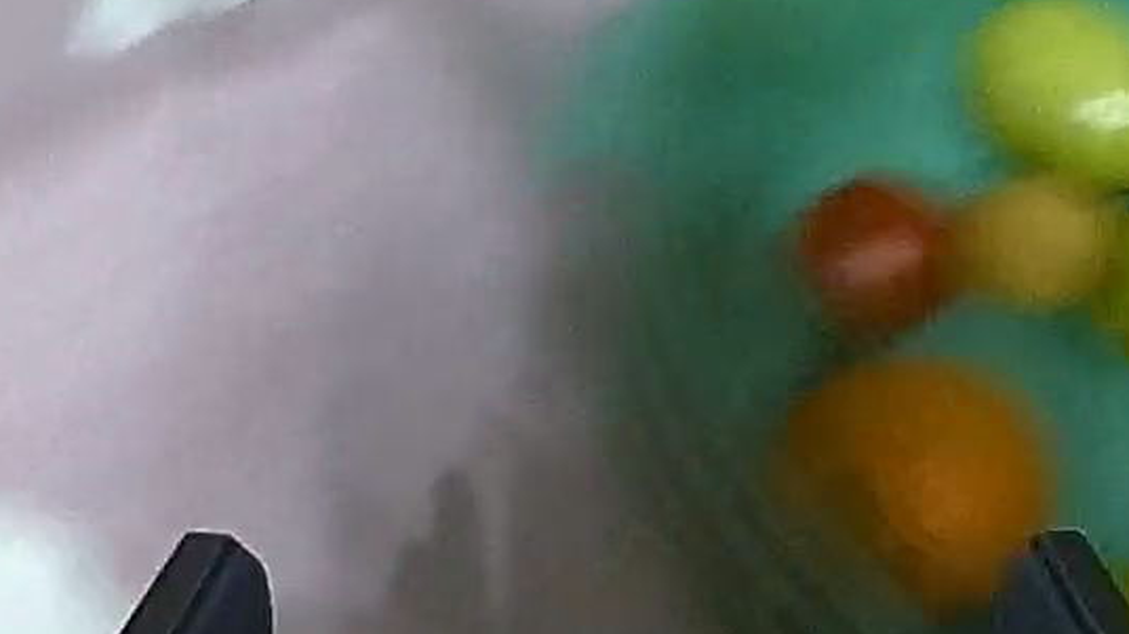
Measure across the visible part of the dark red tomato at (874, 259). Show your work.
Real size ≈ 2.7 cm
Opposite edges: (797, 264), (946, 255)
Size in pixels = √((946 - 797)² + (264 - 255)²) = 149 px
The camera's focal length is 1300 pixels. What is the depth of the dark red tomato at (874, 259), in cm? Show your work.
Distance = focal length × real size / size in pixels = 1300 × 2.7 / 149 = 23.6 cm
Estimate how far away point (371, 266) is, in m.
0.231
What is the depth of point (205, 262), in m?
0.242
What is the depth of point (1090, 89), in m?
0.233
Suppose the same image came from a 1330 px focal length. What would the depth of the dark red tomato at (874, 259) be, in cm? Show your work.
Distance = focal length × real size / size in pixels = 1330 × 2.7 / 149 = 24.1 cm
